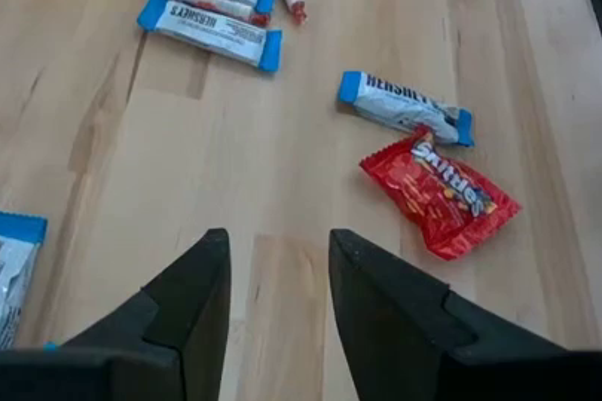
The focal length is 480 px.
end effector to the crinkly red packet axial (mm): 164
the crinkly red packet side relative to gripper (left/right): right
